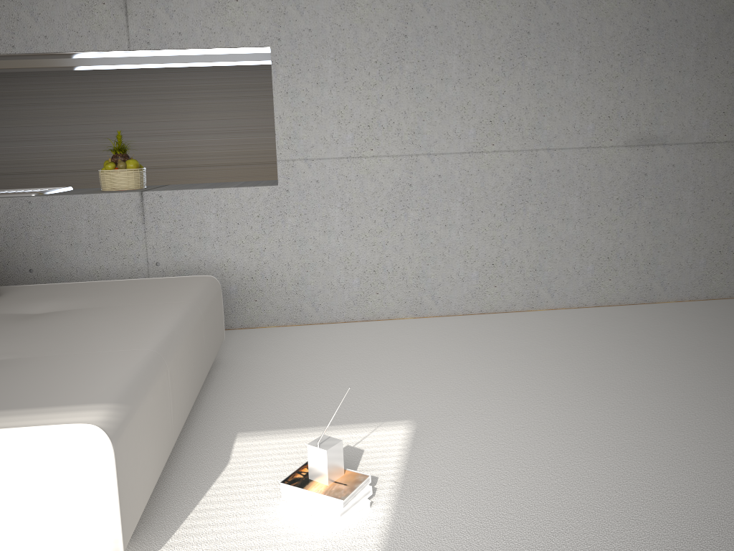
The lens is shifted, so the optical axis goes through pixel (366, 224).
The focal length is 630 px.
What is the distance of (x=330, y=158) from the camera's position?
14.6 ft

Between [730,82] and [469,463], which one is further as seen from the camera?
[730,82]

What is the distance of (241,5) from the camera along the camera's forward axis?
4293 mm

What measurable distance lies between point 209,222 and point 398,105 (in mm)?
1562

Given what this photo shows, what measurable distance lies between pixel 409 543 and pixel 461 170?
295 cm

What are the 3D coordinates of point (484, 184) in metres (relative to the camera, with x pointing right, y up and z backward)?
(0.85, 0.29, -4.58)

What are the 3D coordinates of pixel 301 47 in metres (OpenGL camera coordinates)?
(-0.45, 1.22, -4.36)

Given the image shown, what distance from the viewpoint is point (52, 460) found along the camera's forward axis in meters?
1.75

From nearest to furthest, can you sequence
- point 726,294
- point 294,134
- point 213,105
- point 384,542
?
point 384,542 → point 294,134 → point 726,294 → point 213,105

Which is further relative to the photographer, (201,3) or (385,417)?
(201,3)

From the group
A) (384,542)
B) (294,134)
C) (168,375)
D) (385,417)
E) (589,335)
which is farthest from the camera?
(294,134)

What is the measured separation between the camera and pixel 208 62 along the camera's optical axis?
16.3ft

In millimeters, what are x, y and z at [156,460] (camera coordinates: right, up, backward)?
(-739, -826, -2225)

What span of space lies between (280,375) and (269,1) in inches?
97.8

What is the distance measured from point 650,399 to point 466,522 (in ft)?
4.55

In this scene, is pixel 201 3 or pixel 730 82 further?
pixel 730 82

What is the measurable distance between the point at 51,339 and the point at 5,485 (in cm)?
95

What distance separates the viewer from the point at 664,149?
15.3ft

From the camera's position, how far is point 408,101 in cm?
446

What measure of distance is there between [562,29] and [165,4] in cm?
275

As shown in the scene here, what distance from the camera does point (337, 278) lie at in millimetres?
4568

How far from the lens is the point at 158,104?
8.26 m

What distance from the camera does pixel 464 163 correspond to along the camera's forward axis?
4.55 meters
